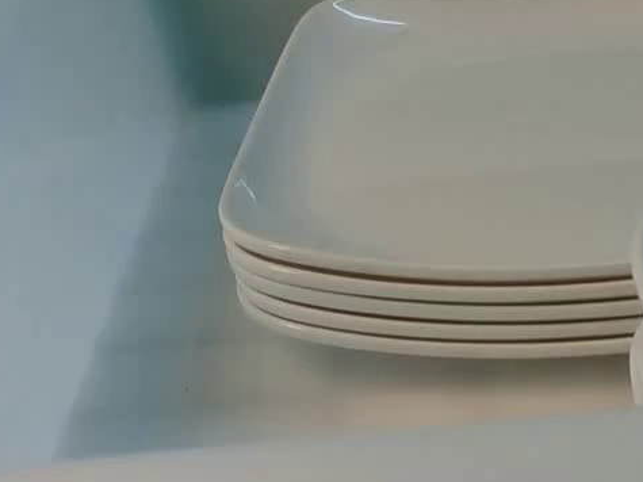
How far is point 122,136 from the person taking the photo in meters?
0.517

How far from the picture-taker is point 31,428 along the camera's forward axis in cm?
38.3

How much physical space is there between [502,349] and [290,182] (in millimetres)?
101

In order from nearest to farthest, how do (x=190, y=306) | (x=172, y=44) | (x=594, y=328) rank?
(x=594, y=328) < (x=190, y=306) < (x=172, y=44)

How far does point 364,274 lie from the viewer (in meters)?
0.365

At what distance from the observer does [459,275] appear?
0.356 m

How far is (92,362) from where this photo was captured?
434 mm

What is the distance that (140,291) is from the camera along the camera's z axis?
1.551 ft

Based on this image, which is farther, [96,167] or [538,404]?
[96,167]

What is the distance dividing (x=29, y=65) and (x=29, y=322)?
3.65 inches

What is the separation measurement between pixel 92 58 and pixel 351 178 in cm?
13.3

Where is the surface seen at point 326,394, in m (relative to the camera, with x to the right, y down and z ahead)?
(0.002, 0.050, 0.396)

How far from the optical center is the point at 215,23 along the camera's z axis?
0.614m

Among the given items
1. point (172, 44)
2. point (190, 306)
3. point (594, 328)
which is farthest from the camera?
point (172, 44)

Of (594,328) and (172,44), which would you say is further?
(172,44)

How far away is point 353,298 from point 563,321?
6.3 centimetres

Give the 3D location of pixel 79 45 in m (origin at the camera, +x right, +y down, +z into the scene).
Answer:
(-0.090, -0.074, 0.488)

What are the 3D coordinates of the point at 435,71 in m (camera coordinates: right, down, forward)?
(0.045, -0.068, 0.489)

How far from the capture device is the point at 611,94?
1.512 feet

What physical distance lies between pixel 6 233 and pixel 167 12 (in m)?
0.233

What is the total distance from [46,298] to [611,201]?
18.7 cm

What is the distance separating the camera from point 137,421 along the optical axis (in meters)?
0.399

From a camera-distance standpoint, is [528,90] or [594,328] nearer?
[594,328]
